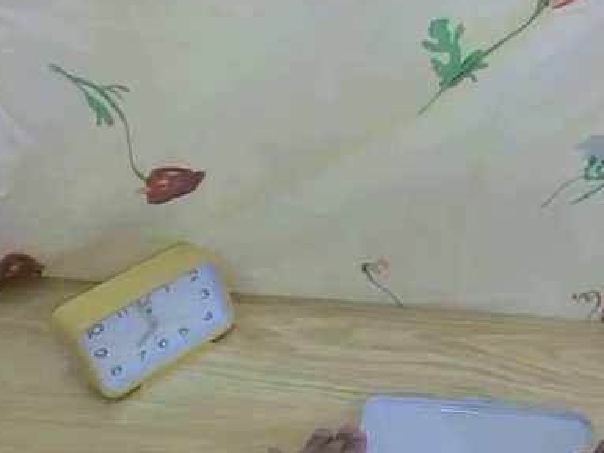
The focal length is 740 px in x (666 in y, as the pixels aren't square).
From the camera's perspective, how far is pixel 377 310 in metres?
0.760

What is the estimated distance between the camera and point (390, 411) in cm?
63.2

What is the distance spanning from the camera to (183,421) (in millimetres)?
664

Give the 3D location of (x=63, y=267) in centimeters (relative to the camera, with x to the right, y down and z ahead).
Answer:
(-24.3, 5.0, 81.4)

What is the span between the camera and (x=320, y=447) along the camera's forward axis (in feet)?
1.985

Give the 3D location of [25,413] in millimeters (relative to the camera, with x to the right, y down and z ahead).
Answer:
(-243, 186, 684)

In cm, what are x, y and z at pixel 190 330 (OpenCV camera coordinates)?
(-10.4, 11.0, 71.9)

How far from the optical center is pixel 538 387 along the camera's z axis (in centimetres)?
64.2

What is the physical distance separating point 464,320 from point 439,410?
0.457 feet

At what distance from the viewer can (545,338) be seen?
69.8 centimetres

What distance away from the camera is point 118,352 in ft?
2.210

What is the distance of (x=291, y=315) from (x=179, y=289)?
0.128m

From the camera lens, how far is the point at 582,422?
0.599 meters

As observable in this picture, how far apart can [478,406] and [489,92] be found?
29.5 centimetres

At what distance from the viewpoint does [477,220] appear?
650 mm
